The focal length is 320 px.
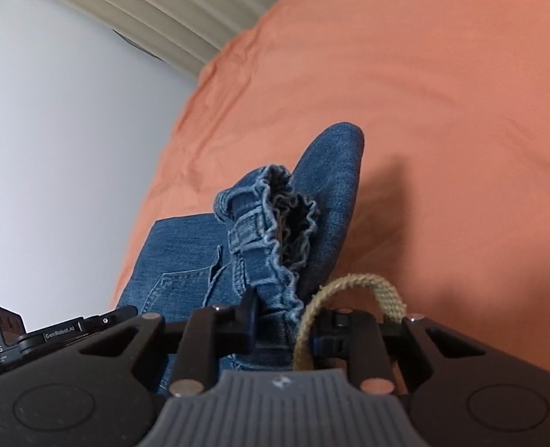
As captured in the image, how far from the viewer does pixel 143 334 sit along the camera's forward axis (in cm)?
7.8

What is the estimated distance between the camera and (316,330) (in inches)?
3.87

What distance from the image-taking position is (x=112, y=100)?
1.312 metres

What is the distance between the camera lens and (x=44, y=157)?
1062 millimetres

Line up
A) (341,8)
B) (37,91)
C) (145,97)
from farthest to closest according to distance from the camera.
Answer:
(145,97) → (37,91) → (341,8)

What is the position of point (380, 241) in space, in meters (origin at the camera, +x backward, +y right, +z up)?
(-0.234, 0.080, -0.014)

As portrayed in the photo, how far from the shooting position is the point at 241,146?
0.488 metres

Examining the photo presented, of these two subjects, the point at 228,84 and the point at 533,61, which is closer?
the point at 533,61

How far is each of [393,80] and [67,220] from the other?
1286 millimetres

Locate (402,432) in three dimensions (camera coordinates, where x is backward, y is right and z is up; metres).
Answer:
(-0.043, 0.021, -0.036)

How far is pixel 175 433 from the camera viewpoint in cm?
4.4

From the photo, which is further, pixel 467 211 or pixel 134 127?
pixel 134 127

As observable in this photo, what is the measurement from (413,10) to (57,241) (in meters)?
1.359

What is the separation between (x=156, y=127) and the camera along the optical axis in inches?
57.13

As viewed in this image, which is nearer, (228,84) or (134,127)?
(228,84)

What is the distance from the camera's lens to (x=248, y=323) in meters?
0.098

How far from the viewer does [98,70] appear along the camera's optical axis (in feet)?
4.191

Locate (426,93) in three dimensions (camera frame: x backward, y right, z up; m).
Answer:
(-0.254, 0.138, 0.120)

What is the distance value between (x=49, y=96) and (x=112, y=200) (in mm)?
575

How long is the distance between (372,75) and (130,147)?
1293 mm

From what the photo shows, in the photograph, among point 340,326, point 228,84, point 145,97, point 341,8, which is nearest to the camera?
point 340,326

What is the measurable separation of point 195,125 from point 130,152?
29.57 inches

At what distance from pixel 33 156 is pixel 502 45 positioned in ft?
4.795
